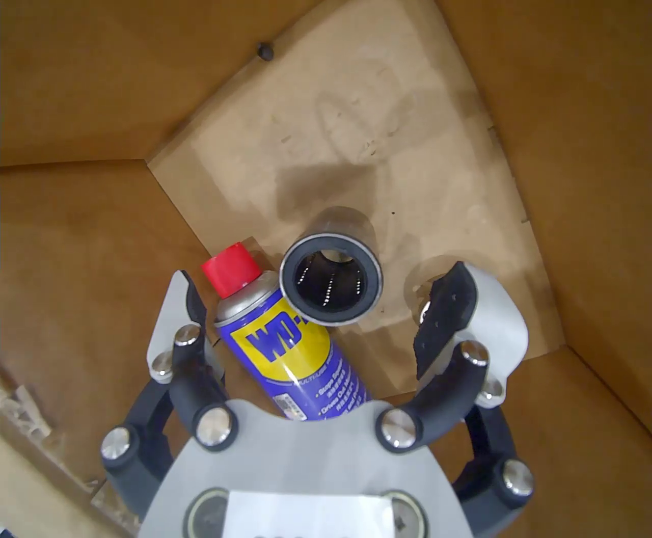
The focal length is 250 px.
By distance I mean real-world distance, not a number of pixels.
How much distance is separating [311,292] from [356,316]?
0.028 meters

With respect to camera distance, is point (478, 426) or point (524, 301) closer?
point (478, 426)

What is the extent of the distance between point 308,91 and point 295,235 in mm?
96

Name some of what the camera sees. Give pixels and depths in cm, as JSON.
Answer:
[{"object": "red-capped blue spray can", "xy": [285, 352], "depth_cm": 15.2}, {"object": "metal cylinder sleeve", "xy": [330, 240], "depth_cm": 10.9}]

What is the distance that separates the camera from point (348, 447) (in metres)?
0.053

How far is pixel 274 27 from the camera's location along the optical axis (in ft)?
0.425

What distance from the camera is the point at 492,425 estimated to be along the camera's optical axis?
0.233 feet

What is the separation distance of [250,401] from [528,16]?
0.817 feet

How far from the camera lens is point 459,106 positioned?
5.40 inches

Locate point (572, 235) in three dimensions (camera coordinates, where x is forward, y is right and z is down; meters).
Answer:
(0.117, 0.132, -0.012)

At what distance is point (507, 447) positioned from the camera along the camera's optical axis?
2.61 inches

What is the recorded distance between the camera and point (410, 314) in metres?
0.192

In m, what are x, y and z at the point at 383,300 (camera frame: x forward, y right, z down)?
(0.192, 0.050, 0.033)

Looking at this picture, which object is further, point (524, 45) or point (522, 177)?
point (522, 177)

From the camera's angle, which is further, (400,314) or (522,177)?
(400,314)

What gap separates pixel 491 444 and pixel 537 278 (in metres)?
0.149

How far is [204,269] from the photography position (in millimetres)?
159

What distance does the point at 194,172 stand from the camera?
0.596ft
